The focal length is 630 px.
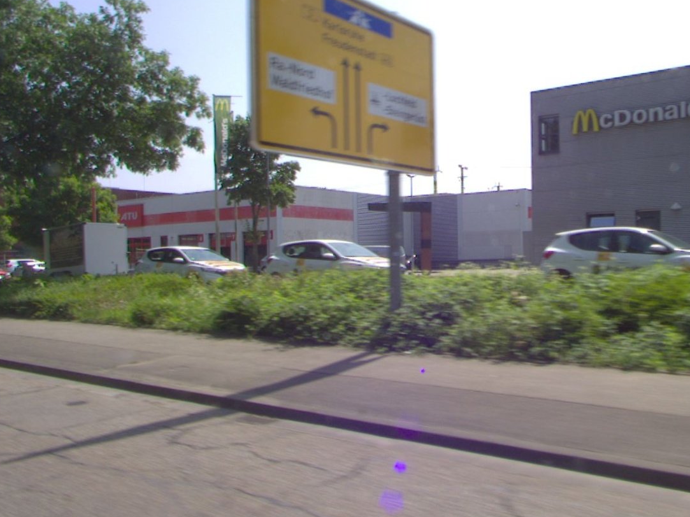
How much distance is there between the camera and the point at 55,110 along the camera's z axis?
21876mm

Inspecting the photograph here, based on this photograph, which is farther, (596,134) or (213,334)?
(596,134)

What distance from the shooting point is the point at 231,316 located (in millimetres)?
12006

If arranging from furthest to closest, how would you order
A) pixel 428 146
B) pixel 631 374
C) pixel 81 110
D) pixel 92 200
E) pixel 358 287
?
pixel 92 200 > pixel 81 110 > pixel 358 287 > pixel 428 146 > pixel 631 374

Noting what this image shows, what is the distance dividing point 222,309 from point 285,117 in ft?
15.5

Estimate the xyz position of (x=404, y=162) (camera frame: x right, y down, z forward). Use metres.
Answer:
(0.94, -1.43, 9.64)

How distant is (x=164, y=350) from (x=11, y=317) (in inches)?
327

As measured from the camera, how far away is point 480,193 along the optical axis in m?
57.7

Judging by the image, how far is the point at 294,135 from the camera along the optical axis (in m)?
8.13

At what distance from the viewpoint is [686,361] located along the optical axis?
23.7ft

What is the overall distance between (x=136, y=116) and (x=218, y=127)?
9.70 metres

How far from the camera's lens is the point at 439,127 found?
10.2m

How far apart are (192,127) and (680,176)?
18.5 metres

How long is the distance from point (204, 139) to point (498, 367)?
18.1 m

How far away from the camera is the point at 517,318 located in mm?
8770

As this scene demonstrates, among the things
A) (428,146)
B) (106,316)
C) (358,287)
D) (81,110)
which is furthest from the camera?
(81,110)

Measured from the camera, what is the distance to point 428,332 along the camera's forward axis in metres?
9.13

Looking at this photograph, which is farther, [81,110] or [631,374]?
[81,110]

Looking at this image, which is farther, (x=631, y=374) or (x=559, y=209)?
(x=559, y=209)

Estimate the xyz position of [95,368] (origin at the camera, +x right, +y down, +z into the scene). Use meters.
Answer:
(-3.39, 1.47, 9.26)

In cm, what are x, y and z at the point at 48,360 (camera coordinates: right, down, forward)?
(-441, 149, 1025)

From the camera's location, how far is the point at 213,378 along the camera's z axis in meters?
8.12

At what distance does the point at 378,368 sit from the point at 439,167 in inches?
146
